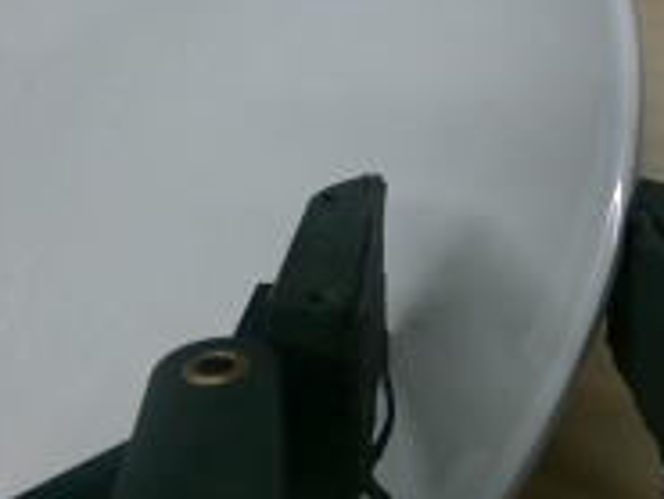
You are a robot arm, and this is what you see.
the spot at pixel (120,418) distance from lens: 0.141 m
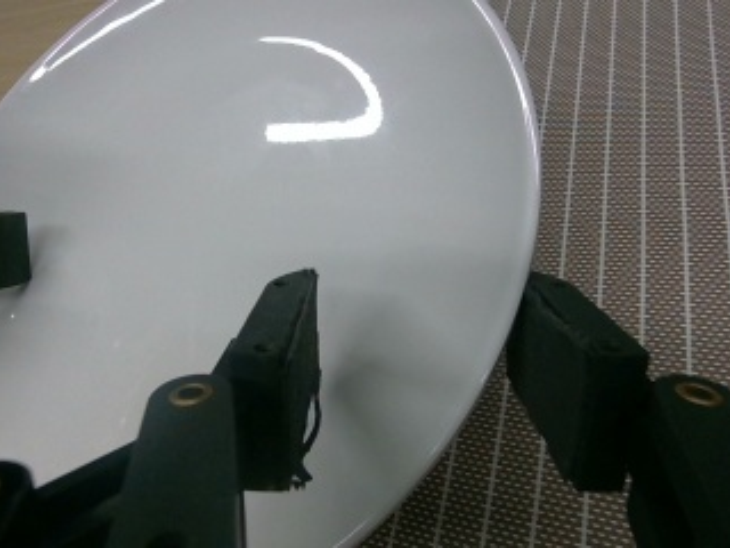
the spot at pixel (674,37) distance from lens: 0.214 m
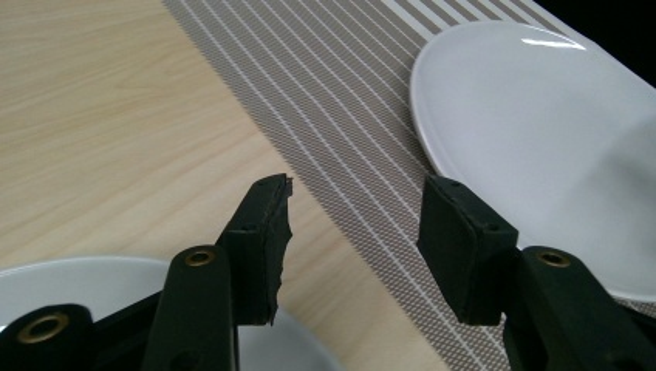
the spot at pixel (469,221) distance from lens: 0.072 m
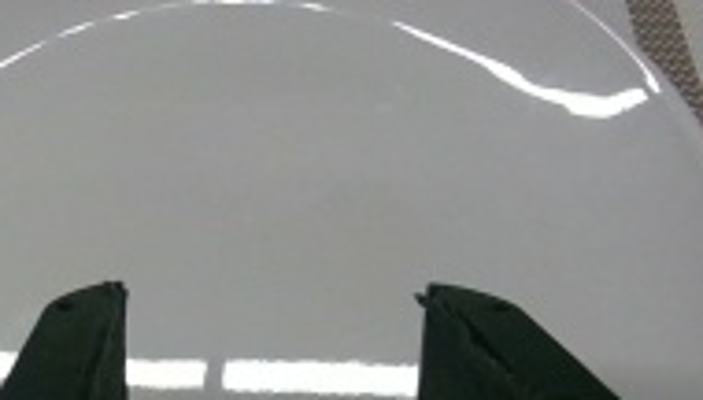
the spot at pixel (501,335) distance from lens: 0.079 m
